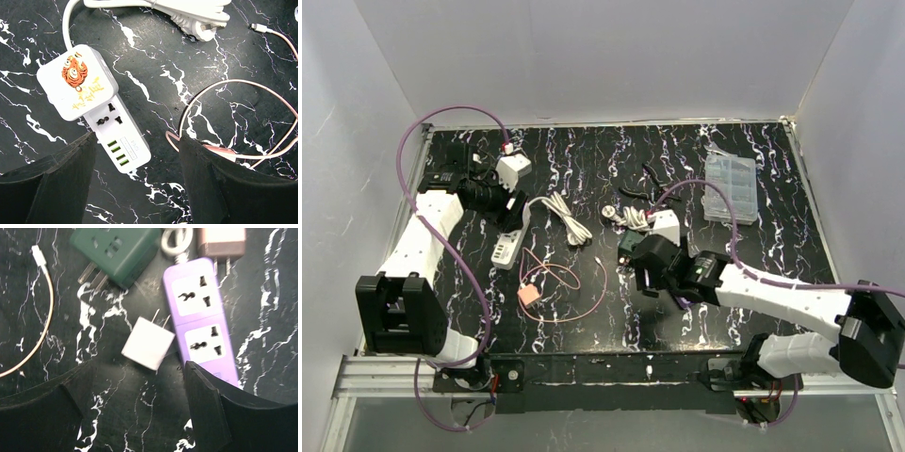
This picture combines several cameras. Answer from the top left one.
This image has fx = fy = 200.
The cube adapter near 79,81 lies ahead of the gripper tips, along the gripper axis, by 6 cm.
Compared with the jaws, the white power strip near 126,140 is off to the left.
I need to move sideways to line up with the cube adapter near 79,81, and the move is 5 cm to the left.
The distance between the camera and the white power strip near 126,140 comes out to 26 cm.
